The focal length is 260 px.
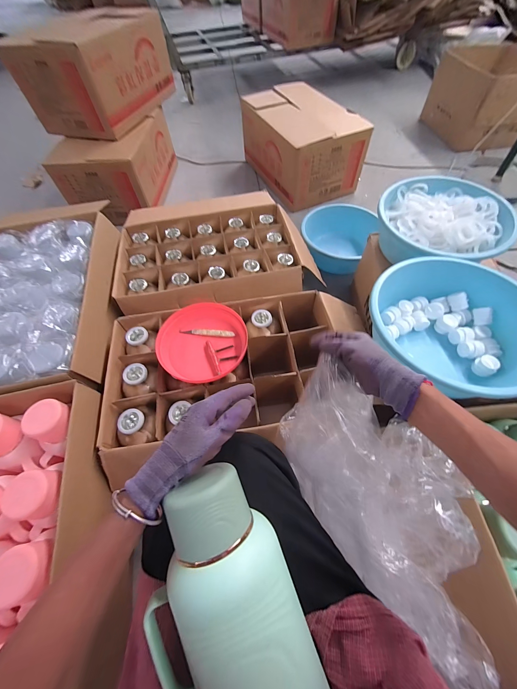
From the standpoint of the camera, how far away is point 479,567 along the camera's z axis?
0.429m

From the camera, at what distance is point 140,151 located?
4.044 feet

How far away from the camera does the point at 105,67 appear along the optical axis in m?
1.066

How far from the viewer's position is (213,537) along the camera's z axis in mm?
264

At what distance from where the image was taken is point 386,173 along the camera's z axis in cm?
150.1

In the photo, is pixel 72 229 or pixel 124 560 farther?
pixel 72 229

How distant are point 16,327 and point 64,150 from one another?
94.2cm

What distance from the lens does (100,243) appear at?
900mm

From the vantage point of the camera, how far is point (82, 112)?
113.8 cm

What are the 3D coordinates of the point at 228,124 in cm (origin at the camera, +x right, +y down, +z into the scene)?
(-21.3, -156.8, 188.4)

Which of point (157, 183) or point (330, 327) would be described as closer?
point (330, 327)

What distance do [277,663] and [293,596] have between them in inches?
2.24

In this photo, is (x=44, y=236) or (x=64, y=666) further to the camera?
(x=44, y=236)

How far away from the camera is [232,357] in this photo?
0.685 m

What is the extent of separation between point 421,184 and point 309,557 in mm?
1032

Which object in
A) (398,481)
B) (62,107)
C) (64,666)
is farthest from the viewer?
(62,107)

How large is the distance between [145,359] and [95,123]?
116.4 cm

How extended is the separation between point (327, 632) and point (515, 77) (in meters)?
2.265

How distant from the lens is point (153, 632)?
266mm

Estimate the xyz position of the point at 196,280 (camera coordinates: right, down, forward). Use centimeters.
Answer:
(-21.5, -22.1, 90.7)

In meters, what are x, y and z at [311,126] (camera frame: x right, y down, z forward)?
(0.230, -0.951, 1.149)

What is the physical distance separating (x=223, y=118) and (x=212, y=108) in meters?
0.330

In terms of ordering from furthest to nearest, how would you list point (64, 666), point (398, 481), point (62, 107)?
point (62, 107) > point (398, 481) > point (64, 666)
